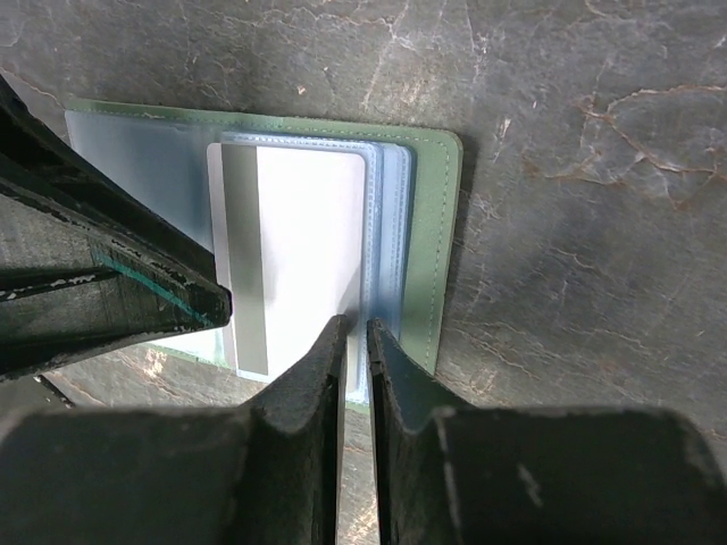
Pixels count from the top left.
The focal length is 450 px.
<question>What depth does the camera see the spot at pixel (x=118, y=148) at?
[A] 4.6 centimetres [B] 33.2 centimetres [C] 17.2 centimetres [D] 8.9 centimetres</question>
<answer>[C] 17.2 centimetres</answer>
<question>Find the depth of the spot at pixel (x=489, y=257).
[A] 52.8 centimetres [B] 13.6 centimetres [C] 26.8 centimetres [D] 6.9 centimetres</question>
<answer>[B] 13.6 centimetres</answer>
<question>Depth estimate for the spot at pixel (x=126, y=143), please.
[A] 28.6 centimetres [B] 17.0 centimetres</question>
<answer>[B] 17.0 centimetres</answer>
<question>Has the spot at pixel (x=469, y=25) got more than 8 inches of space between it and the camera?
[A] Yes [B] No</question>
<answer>[B] No</answer>
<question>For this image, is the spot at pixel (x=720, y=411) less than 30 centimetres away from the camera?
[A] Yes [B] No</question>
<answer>[A] Yes</answer>
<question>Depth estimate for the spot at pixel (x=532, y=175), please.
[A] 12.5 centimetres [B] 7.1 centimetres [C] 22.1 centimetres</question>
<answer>[A] 12.5 centimetres</answer>
